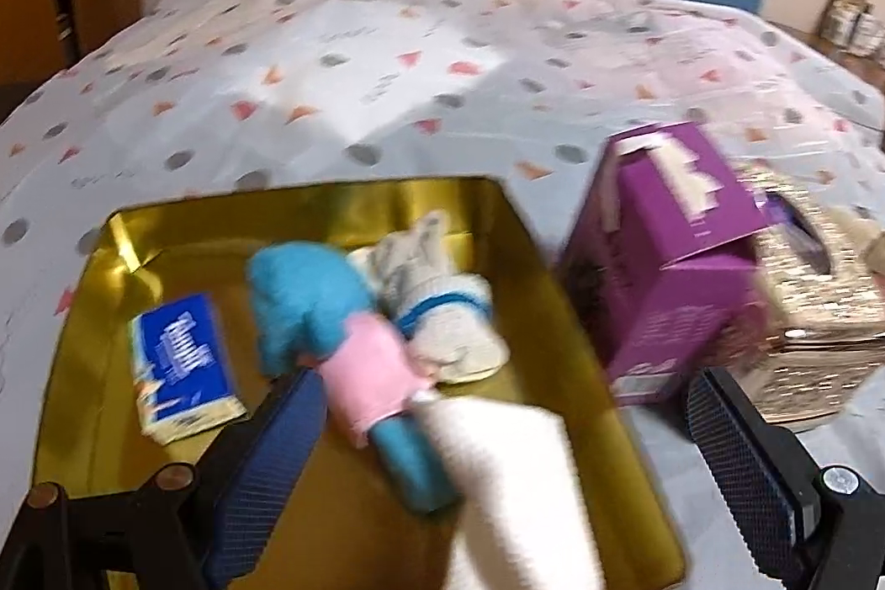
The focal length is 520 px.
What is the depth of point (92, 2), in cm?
91.0
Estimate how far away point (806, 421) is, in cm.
27.4
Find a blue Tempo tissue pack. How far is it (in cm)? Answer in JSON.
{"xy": [184, 395], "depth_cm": 21.3}
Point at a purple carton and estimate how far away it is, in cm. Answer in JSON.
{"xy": [657, 267], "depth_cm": 22.1}
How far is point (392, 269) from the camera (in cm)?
30.6
